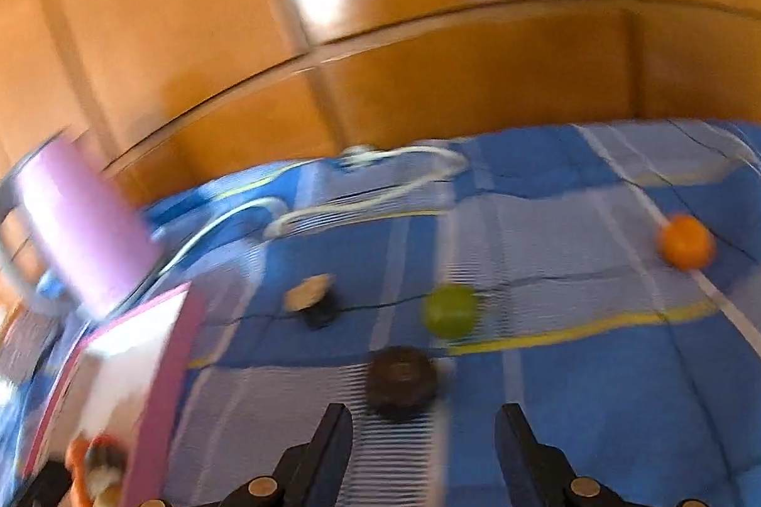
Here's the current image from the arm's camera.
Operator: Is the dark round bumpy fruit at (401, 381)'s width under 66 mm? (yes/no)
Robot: yes
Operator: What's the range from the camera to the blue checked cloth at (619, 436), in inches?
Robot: Looks like 6.0 in.
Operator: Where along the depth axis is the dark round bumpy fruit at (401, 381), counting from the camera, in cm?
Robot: 18.7 cm from the camera.
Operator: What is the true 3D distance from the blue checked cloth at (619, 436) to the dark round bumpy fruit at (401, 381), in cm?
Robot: 10.8 cm or so.
